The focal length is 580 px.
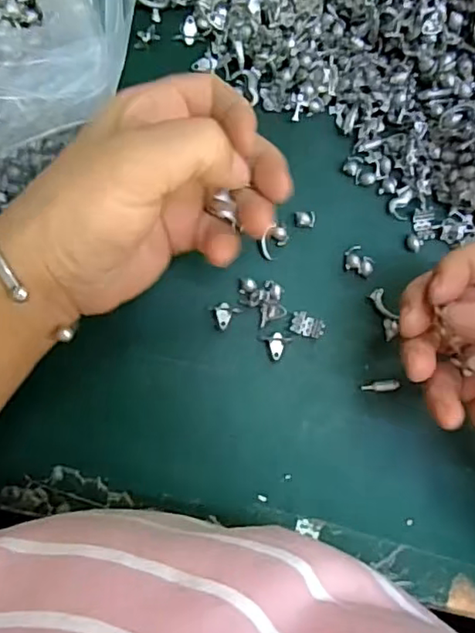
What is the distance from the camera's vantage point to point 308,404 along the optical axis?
0.992 ft

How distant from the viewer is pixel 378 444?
0.31 m

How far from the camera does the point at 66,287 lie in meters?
0.22

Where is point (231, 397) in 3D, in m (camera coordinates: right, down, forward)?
(-0.003, 0.042, 0.300)

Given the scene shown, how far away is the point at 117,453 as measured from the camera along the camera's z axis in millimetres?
295

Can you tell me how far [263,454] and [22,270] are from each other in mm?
156

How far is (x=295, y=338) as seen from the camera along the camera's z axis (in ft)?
1.00

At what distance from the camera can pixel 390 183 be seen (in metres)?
0.31

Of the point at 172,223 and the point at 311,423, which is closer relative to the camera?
the point at 172,223

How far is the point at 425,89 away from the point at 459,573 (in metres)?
0.26

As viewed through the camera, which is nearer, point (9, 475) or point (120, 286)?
point (120, 286)

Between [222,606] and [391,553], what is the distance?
14.2 cm

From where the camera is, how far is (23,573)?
0.584 feet

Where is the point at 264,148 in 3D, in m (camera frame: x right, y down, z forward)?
(0.012, -0.072, 0.247)

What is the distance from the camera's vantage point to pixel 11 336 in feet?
0.71

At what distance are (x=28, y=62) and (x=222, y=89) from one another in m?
0.10

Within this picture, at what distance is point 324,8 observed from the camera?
0.29 meters

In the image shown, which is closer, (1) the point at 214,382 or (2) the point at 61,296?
(2) the point at 61,296

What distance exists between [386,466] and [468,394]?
0.199 ft

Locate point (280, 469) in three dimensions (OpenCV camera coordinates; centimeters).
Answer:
(2.2, 7.9, 30.1)

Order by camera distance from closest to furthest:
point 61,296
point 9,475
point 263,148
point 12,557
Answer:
point 12,557
point 61,296
point 263,148
point 9,475

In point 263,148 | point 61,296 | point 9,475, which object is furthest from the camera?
point 9,475

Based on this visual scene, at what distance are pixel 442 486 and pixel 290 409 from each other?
0.297 ft
